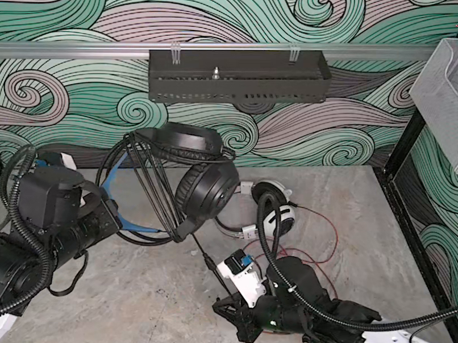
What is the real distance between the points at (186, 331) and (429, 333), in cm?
54.1
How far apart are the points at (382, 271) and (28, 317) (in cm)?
85.7
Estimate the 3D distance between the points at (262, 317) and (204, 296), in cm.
30.5
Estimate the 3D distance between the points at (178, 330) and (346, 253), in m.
0.48
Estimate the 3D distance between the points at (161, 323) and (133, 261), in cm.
18.1
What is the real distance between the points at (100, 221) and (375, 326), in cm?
40.1
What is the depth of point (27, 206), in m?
0.46
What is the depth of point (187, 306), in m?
0.96
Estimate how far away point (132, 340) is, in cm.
90.3
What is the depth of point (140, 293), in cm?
97.9
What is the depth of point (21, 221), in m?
0.46
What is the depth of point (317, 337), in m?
0.59
